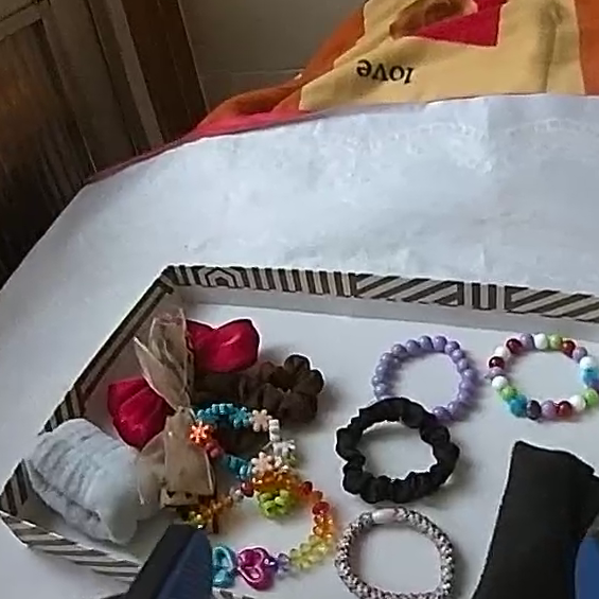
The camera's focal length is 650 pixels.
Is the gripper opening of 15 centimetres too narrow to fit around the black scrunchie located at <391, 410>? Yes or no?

no

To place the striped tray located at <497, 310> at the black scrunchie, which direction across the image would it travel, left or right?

left

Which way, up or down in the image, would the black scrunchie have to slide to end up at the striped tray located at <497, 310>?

up

